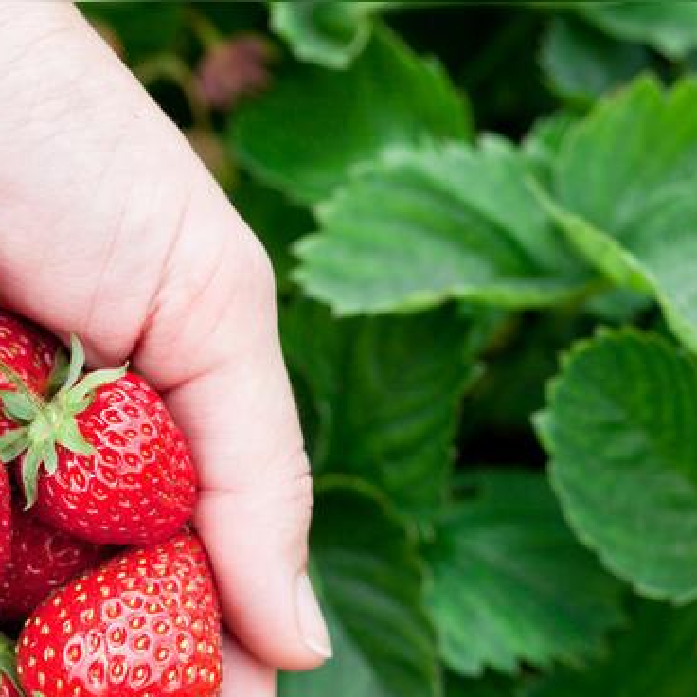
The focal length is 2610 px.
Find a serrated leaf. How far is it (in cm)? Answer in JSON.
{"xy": [440, 235], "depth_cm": 53.9}
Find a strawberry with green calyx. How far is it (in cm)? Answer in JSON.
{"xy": [124, 669], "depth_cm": 44.3}
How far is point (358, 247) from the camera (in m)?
0.530
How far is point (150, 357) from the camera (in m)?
0.488
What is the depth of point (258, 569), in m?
0.470
